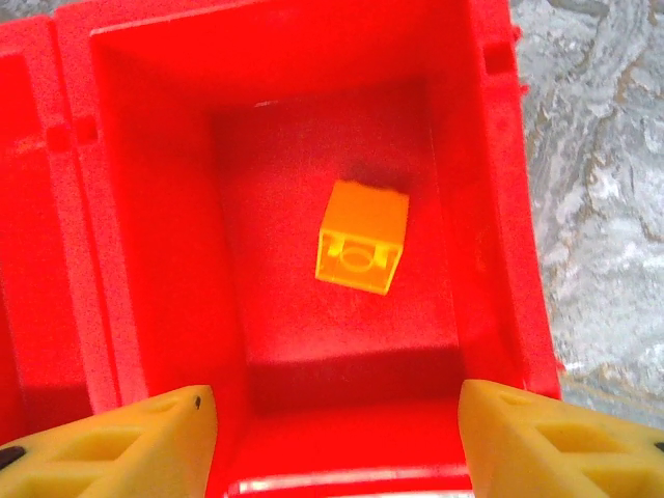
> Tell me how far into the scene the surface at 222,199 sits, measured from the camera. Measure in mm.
181 mm
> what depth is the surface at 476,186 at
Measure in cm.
11.9 cm
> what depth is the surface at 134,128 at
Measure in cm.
12.2 cm
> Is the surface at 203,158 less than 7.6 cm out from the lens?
No
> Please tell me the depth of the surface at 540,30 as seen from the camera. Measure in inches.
6.7 in
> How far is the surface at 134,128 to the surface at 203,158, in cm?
4.7 cm
